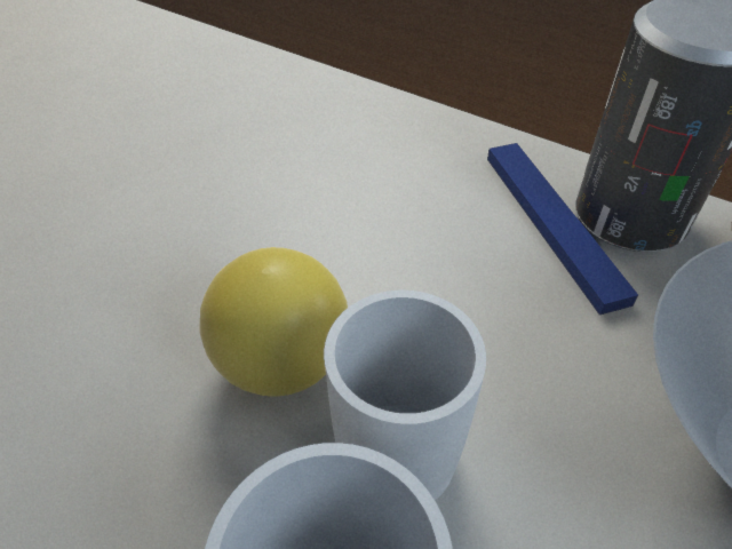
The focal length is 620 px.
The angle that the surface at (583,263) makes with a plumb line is 89 deg.
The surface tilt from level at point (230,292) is 30 deg.
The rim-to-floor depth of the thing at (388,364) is 2.9 inches.
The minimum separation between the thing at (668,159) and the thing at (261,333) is 6.3 inches.
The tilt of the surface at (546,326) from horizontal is 0 deg.
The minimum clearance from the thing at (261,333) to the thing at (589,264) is 5.2 inches.
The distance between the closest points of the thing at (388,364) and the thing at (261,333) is 0.5 inches.
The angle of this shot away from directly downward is 42 deg.
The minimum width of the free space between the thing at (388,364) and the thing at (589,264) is 4.2 inches.
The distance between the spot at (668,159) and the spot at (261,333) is 8.4 inches.
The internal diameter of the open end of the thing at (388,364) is 1.9 inches.
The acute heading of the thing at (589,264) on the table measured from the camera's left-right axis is 73 deg.
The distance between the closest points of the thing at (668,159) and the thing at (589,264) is 0.2 inches.
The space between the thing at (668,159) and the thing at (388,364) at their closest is 5.9 inches.
